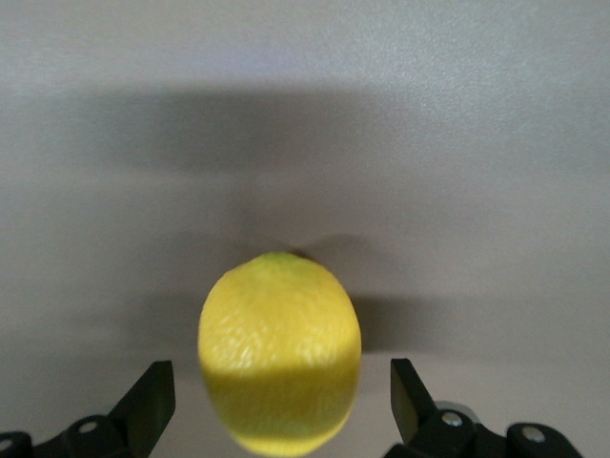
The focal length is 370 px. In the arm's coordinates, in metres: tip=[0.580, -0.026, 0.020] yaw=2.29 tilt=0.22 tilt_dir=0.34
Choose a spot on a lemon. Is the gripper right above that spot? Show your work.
Lemon: pixel (280, 329)
Where the gripper would land: (283, 364)
Error right in the image ≈ 0.004 m
Error up in the image ≈ 0.036 m
Image right, in the arm's axes = (cos(yaw), sin(yaw)) = (cos(2.29), sin(2.29)) = (-0.659, 0.752)
Image up, in the arm's axes = (-sin(yaw), cos(yaw)) = (-0.752, -0.659)
Move = error right × image right + error up × image up = 0.004 × (-0.659, 0.752) + 0.036 × (-0.752, -0.659) = (-0.030, -0.021) m
New position = tip + move = (0.580, -0.026) + (-0.030, -0.021) = (0.550, -0.047) m
Distance to move = √((-0.030)² + (-0.021)²) = 0.037 m
Lined up (within 0.02 m)? 0.037 ≥ 0.02, so no
